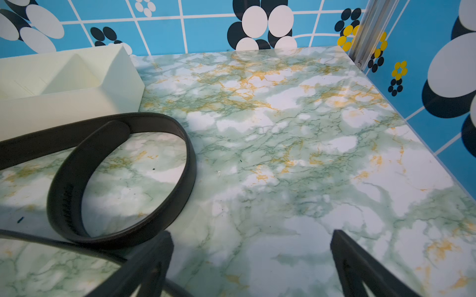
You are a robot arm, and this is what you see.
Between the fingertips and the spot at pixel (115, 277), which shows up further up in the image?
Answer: the fingertips
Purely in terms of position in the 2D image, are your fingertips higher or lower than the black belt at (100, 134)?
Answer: lower
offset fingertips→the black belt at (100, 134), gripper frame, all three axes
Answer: left: 7.3 inches, up: 0.3 inches, forward: 5.0 inches
